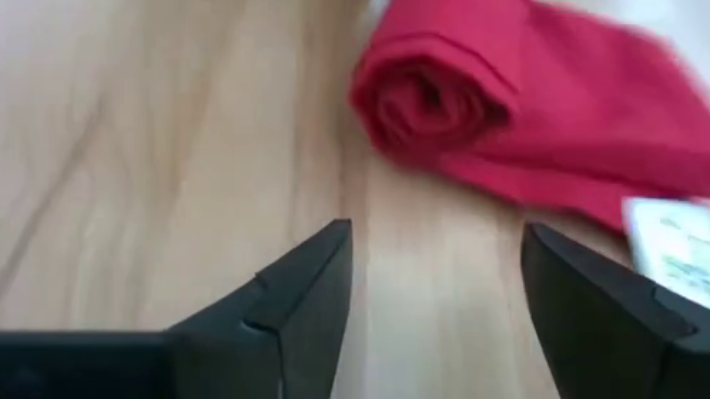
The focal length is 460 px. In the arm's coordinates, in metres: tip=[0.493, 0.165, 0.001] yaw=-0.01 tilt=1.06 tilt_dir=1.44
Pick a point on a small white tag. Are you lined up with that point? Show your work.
Small white tag: at (680, 254)
Where the gripper would land if lowered vertically: (420, 267)
Error right in the image ~ 0.080 m
Error up in the image ~ 0.010 m
Image right, in the arm's axes = (cos(yaw), sin(yaw)) = (cos(-0.01), sin(-0.01)) = (1.000, -0.010)
Image up, in the arm's axes = (-sin(yaw), cos(yaw)) = (0.010, 1.000)
Move = error right * image right + error up * image up = 0.080 * (1.000, -0.010) + 0.010 * (0.010, 1.000) = (0.080, 0.009) m
Goal = tip + move = (0.493, 0.165) + (0.080, 0.009) = (0.573, 0.174) m
Length of the move = sqrt(0.080**2 + 0.009**2) = 0.081 m
Lined up (within 0.02 m)? 0.081 >= 0.02, so no
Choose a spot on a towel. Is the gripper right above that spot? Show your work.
Towel: at (499, 60)
Where the gripper would land if lowered vertically: (420, 267)
Error right in the image ~ 0.015 m
Error up in the image ~ 0.046 m
Image right, in the arm's axes = (cos(yaw), sin(yaw)) = (cos(-0.01), sin(-0.01)) = (1.000, -0.010)
Image up, in the arm's axes = (-sin(yaw), cos(yaw)) = (0.010, 1.000)
Move = error right * image right + error up * image up = 0.015 * (1.000, -0.010) + 0.046 * (0.010, 1.000) = (0.015, 0.046) m
Goal = tip + move = (0.493, 0.165) + (0.015, 0.046) = (0.508, 0.211) m
Length of the move = sqrt(0.015**2 + 0.046**2) = 0.048 m
Lined up (within 0.02 m)? 0.048 >= 0.02, so no
